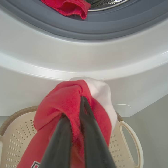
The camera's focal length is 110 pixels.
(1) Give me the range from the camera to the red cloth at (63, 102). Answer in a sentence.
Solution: It's 0.084 m away.
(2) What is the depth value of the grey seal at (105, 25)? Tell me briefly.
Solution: 0.173 m, roughly.
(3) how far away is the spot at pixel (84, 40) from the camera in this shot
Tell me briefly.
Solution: Roughly 0.190 m from the viewpoint.
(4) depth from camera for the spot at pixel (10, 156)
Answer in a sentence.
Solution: It's about 0.242 m away.
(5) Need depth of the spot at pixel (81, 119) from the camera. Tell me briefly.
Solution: Roughly 0.076 m.
